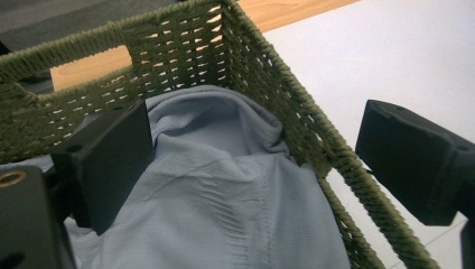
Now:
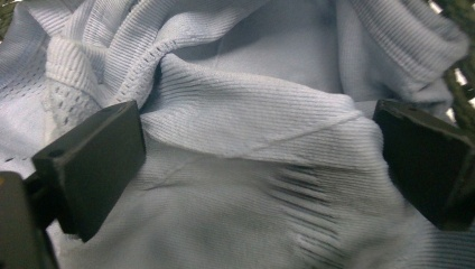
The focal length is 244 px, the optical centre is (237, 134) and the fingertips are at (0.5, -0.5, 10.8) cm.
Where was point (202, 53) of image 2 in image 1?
[177, 133]
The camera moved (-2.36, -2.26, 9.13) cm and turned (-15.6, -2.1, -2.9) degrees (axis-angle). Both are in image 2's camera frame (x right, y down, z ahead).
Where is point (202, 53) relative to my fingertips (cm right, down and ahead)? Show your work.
In image 1: (177, 133)
Lens distortion: small, but there's too little parallax to triangulate reliably
Depth ≈ 10.5 cm
Right of the camera = (x - centre x) × depth / focal length = (202 - 237) × 10.5 / 244 = -1.5 cm
Down from the camera = (y - centre y) × depth / focal length = (53 - 134) × 10.5 / 244 = -3.5 cm
Offset = (right, down, depth) - fingertips = (-1.5, -3.5, 10.5) - (0.5, -0.5, 10.8) = (-2.0, -3.0, -0.3) cm
Would the fingertips close on that exact spot? no
